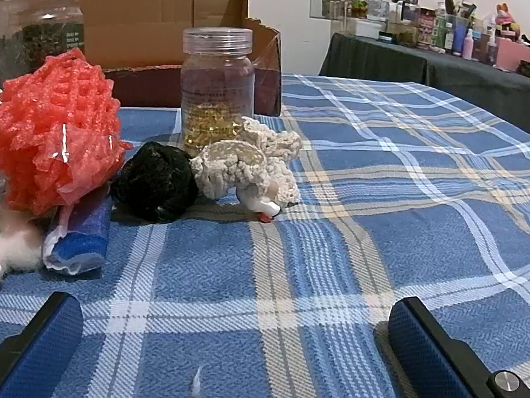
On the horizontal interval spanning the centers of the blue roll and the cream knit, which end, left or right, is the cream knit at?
right

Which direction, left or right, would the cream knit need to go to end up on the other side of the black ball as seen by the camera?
left

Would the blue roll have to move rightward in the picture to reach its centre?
yes

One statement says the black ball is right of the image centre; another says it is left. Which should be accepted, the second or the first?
the second

